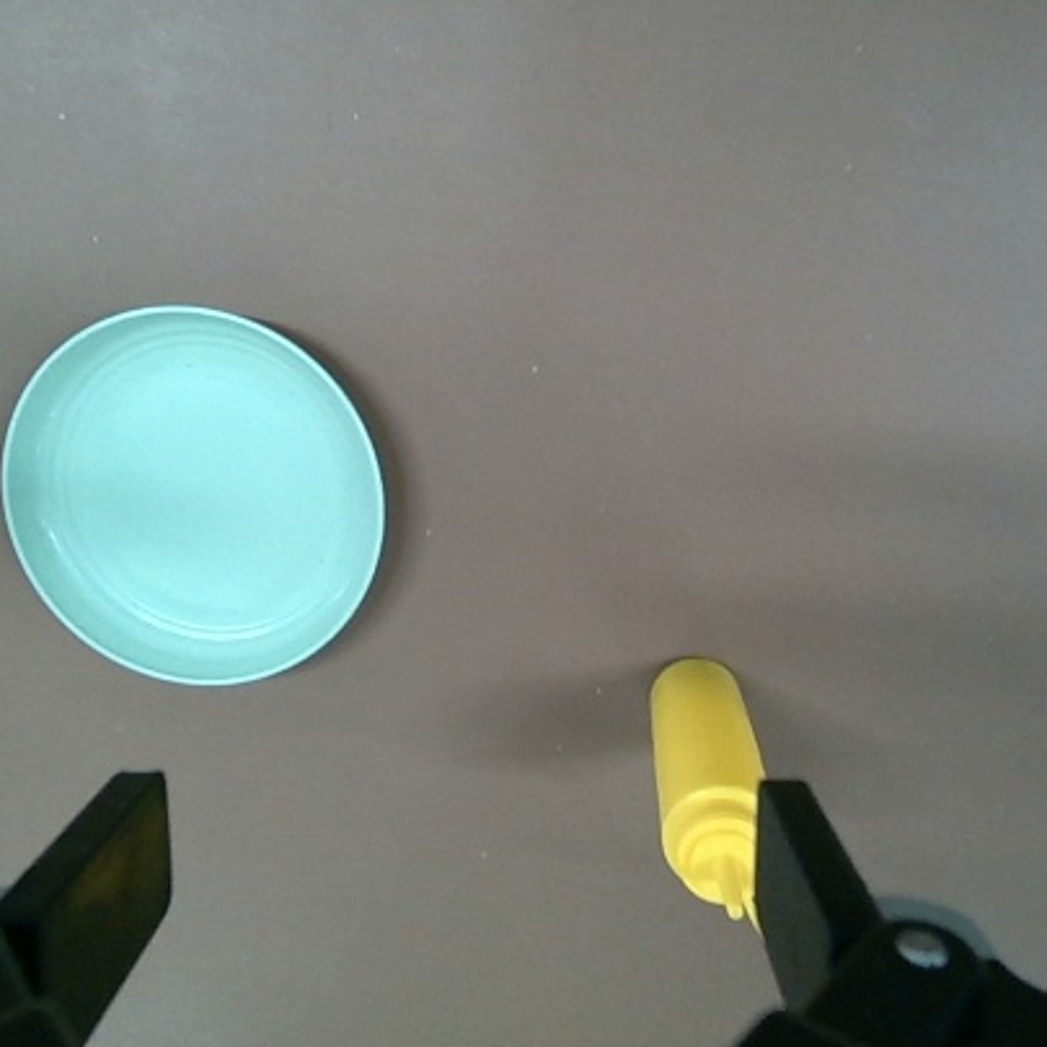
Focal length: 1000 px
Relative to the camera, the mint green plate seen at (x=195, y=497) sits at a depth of 523mm.
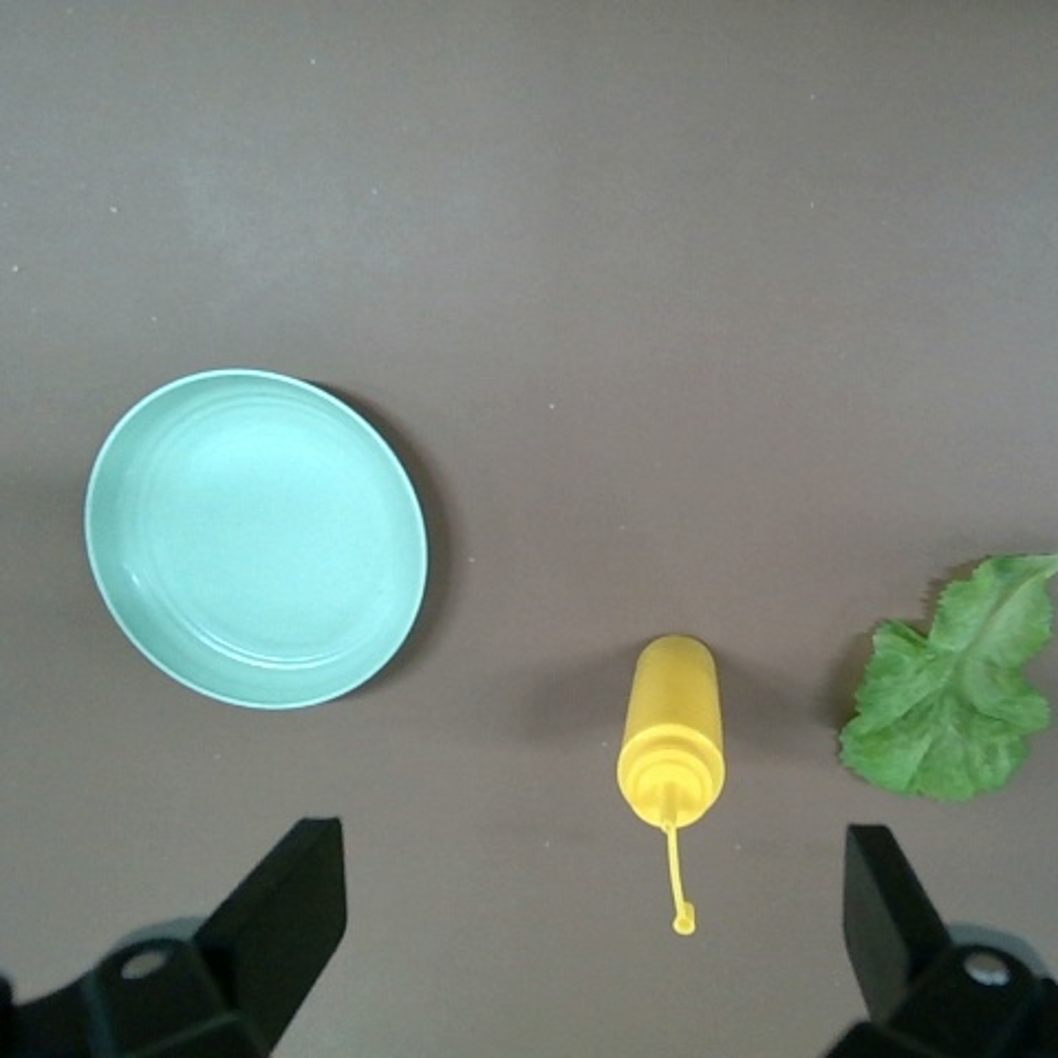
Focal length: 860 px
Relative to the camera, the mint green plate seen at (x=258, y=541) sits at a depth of 502mm.
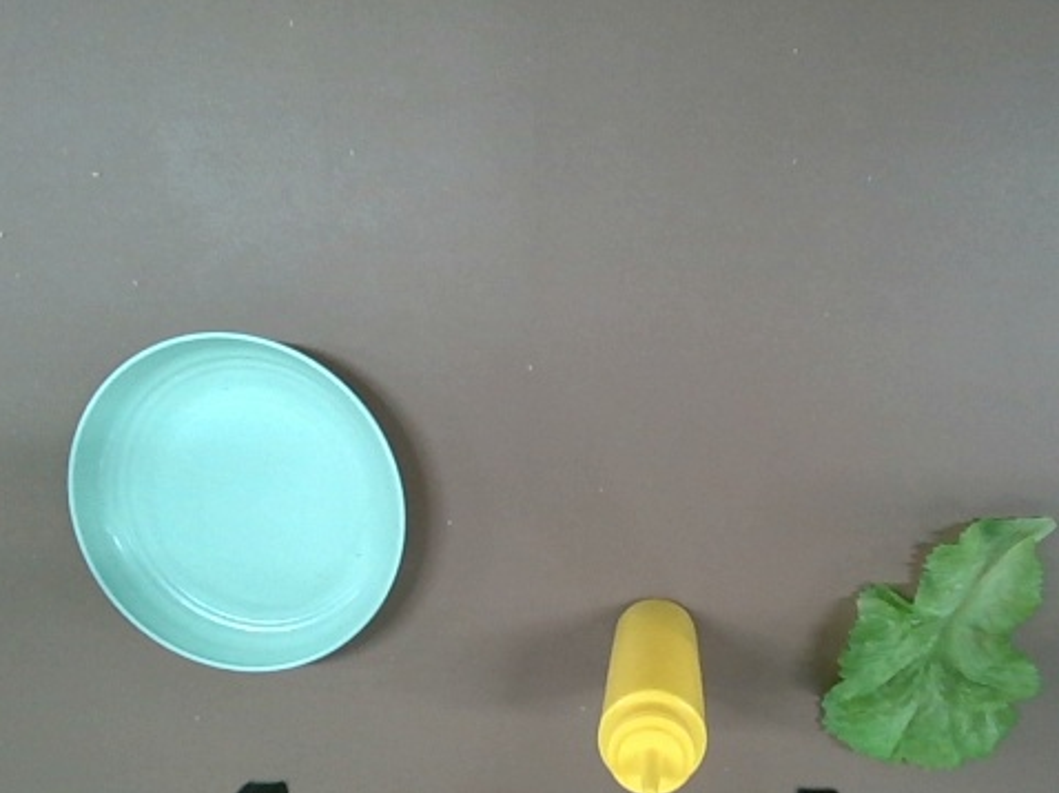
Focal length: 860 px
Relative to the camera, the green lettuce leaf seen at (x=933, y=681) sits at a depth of 490mm.
